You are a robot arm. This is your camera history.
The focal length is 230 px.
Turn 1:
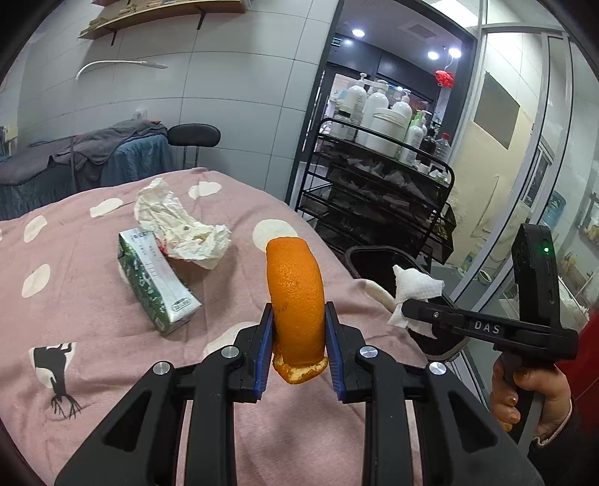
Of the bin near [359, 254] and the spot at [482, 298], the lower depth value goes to the bin near [359, 254].
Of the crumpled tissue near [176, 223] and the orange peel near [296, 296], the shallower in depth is the orange peel.
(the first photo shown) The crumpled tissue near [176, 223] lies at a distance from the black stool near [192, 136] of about 41 inches.
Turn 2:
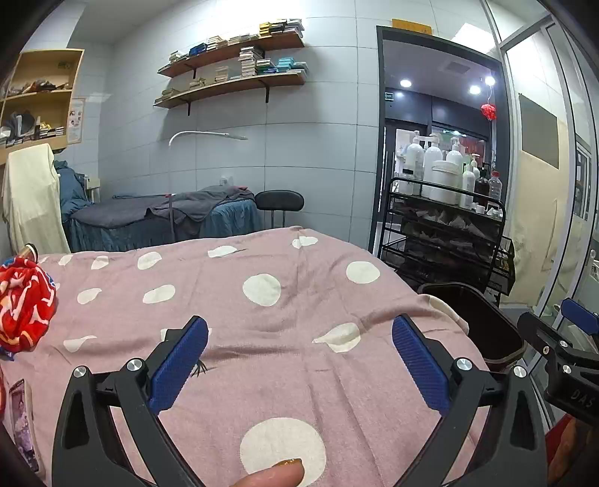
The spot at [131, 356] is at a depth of 8 inches.
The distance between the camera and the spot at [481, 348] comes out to 16 inches.
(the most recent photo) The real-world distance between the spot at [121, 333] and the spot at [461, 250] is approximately 37 inches.
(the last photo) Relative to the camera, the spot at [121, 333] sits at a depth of 10 inches.
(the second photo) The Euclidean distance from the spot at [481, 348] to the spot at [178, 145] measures 85 inches.
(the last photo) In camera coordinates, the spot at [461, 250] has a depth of 26 inches.
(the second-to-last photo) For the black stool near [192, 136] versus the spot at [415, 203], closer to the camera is the spot at [415, 203].
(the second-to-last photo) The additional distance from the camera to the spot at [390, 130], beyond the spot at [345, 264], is 7 inches.
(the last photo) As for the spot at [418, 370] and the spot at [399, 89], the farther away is the spot at [399, 89].
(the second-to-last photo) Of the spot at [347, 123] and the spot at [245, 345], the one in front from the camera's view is the spot at [245, 345].
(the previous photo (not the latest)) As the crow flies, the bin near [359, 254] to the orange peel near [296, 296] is 16 inches.
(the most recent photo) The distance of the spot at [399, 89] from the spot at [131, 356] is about 196 inches.
